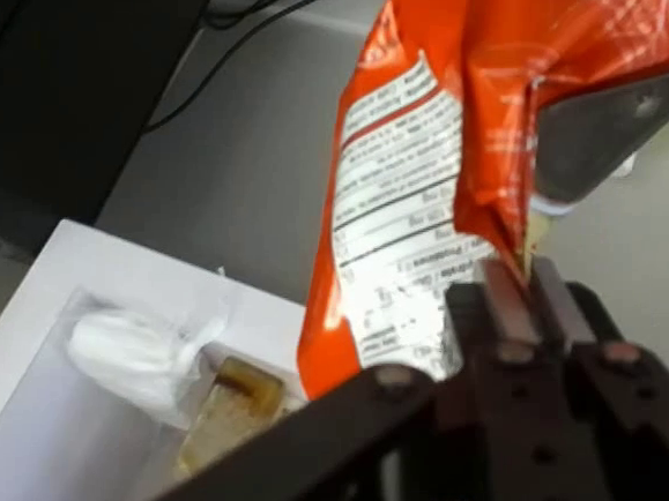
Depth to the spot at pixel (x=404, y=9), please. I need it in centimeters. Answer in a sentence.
Measured from the camera, the spot at pixel (x=404, y=9) is 18.4 cm away.
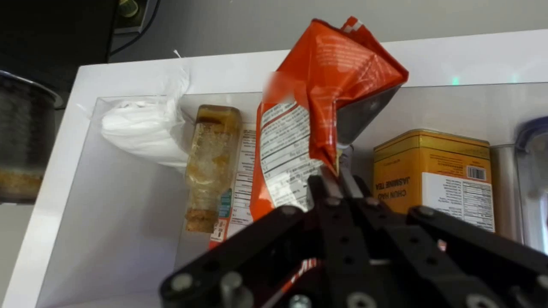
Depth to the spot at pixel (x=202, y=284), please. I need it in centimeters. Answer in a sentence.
Measured from the camera, the spot at pixel (x=202, y=284) is 8.4 cm away.
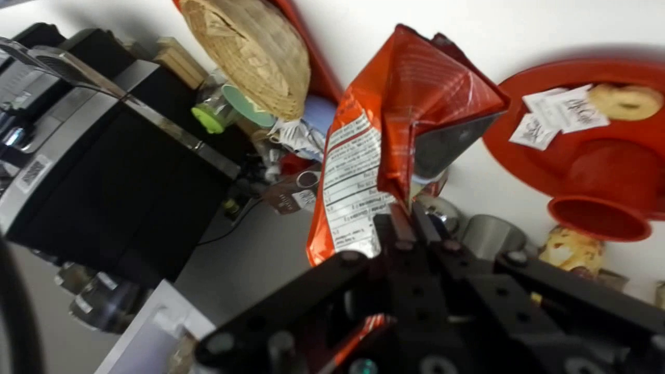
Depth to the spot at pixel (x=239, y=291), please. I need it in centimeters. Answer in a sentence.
Measured from the camera, the spot at pixel (x=239, y=291) is 105.4 cm away.
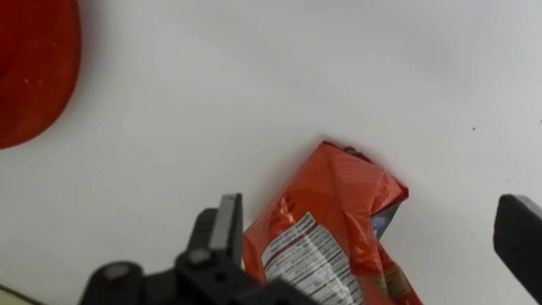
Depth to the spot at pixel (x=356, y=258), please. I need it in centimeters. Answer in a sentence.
Measured from the camera, the spot at pixel (x=356, y=258) is 23.1 cm away.
